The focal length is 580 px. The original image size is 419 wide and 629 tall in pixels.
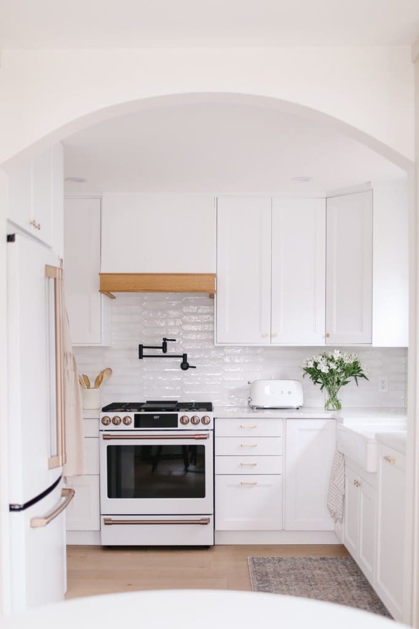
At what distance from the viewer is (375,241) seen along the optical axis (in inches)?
159

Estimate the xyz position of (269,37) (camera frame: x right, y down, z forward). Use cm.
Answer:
(22, -103, 215)

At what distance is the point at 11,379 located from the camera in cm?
223

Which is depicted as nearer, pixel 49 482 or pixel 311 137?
pixel 49 482

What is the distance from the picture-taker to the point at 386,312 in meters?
4.04

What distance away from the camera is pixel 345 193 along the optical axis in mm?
4223

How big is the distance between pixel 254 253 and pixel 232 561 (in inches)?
85.7

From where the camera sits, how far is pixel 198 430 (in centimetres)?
410

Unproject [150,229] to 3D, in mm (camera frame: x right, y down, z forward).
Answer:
(-437, -631, 4281)

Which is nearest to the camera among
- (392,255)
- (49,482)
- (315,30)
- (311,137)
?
(315,30)

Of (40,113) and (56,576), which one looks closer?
(40,113)

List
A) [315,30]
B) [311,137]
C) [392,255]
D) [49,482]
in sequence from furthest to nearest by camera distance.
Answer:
[392,255] → [311,137] → [49,482] → [315,30]

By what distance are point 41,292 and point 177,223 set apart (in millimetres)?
1947

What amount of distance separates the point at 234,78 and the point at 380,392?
306 centimetres

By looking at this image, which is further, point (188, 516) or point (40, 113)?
point (188, 516)

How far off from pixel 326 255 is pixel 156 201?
1337 millimetres

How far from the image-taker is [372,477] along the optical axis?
10.4 feet

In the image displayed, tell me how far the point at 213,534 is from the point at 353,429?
1267mm

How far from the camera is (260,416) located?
13.6ft

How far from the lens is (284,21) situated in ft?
6.70

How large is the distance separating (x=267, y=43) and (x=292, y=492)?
3030mm

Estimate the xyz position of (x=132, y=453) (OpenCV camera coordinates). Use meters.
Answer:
(-0.55, 0.99, 4.11)

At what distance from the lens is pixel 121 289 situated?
4211 millimetres
